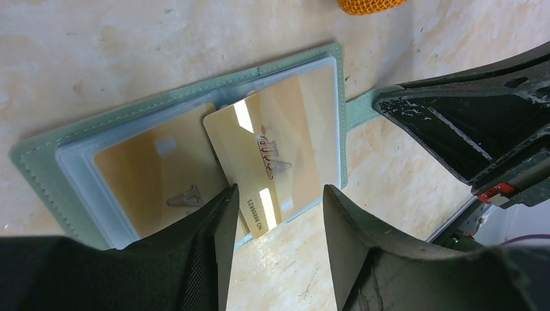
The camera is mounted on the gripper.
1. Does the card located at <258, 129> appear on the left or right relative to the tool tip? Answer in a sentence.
To grasp the card located at <258, 129>, the jaws have to slide left.
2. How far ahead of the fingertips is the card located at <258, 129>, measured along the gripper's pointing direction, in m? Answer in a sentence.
The forward offset of the card located at <258, 129> from the gripper's fingertips along the gripper's axis is 0.023 metres.
